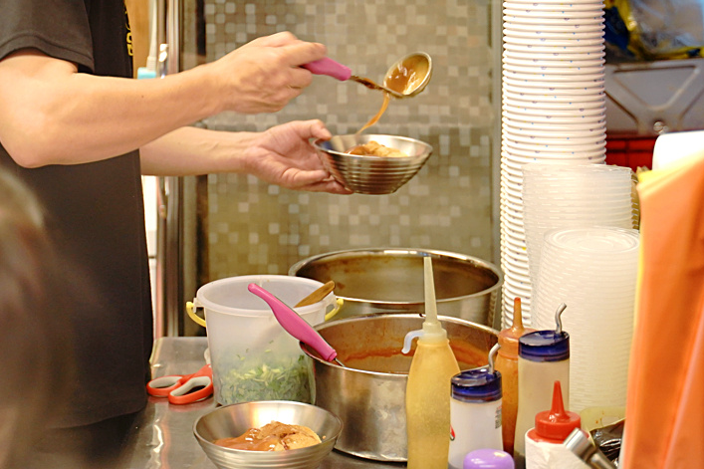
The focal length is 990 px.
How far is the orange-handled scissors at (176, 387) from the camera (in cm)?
148.1
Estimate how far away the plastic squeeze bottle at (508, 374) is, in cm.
109.4
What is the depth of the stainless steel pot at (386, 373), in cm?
122.9
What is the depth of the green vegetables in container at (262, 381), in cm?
132.8
